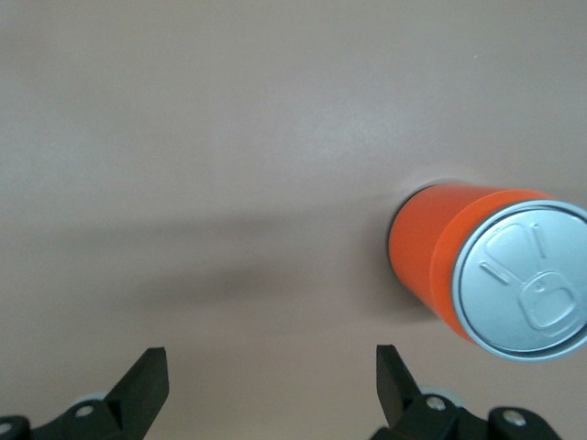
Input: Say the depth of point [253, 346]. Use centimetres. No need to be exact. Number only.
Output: 57
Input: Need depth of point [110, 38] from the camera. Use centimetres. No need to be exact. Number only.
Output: 50
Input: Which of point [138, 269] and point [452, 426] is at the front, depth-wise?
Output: point [452, 426]
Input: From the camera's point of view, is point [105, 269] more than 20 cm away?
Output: yes
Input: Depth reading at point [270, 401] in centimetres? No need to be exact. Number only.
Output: 58
